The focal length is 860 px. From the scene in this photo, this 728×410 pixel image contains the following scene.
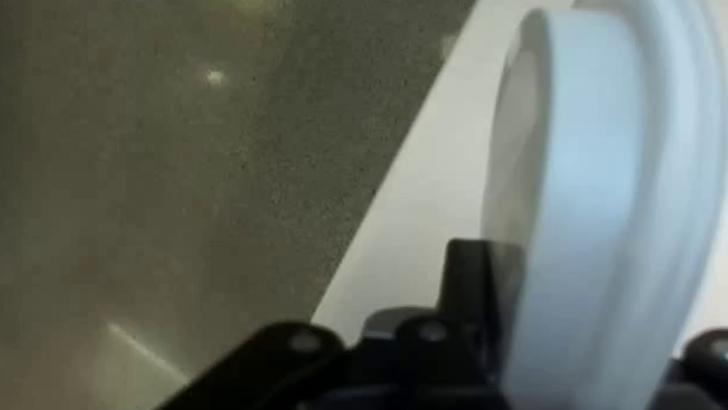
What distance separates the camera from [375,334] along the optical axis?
12.7 centimetres

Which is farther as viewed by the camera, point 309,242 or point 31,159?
point 31,159

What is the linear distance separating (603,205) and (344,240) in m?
1.543

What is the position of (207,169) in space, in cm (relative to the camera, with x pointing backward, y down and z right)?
(-178.1, -7.5, -32.5)

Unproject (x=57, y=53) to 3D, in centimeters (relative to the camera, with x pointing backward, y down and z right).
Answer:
(-187.7, -33.6, -68.0)

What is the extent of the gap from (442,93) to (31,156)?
2.074 metres

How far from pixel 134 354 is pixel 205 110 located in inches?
35.99

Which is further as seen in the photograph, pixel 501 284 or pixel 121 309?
pixel 121 309

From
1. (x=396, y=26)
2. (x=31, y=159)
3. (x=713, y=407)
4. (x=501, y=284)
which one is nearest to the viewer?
(x=713, y=407)

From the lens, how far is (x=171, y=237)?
1974 mm

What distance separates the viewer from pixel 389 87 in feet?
4.653

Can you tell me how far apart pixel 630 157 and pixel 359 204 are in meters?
1.468

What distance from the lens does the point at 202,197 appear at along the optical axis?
183.9 cm

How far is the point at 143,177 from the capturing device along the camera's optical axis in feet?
6.307

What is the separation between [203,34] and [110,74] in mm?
320

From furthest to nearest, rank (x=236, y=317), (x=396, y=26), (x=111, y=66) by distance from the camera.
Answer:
(x=236, y=317), (x=111, y=66), (x=396, y=26)

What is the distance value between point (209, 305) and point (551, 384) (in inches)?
76.94

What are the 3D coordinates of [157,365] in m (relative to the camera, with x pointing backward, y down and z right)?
(-2.293, 0.427, -0.551)

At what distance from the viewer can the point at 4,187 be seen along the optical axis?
7.526 ft

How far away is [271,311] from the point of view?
6.211 feet

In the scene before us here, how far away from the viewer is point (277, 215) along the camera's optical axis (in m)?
1.725

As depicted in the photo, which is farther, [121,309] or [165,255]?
[121,309]

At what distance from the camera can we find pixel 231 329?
2.006m
